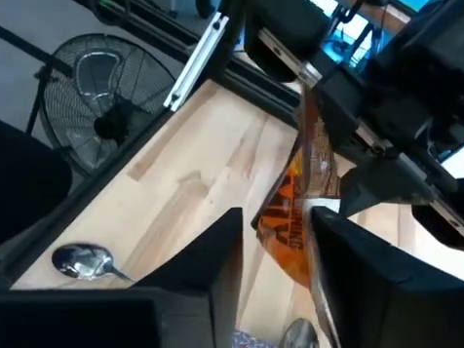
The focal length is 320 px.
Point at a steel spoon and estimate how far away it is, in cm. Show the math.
Pixel: (83, 260)
Edge pixels: (92, 279), (94, 245)
Span in pixels = √((94 - 92)² + (279 - 245)²) = 34 px
Actual span ≈ 2.9 cm
Distance = focal length · actual span / span in pixels = 320 · 2.9 / 34 = 27.3 cm
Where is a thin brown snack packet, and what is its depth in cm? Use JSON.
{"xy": [308, 181], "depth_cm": 12.7}
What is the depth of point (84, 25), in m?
1.744
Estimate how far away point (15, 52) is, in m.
1.457
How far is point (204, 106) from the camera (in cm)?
47.9
